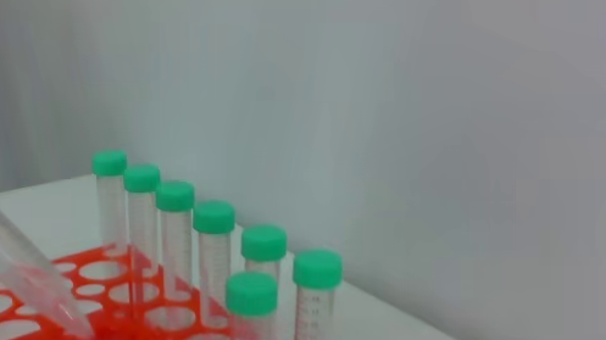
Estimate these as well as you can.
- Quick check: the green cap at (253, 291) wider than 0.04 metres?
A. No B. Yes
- A
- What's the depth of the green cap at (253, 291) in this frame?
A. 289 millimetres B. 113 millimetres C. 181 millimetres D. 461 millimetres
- A
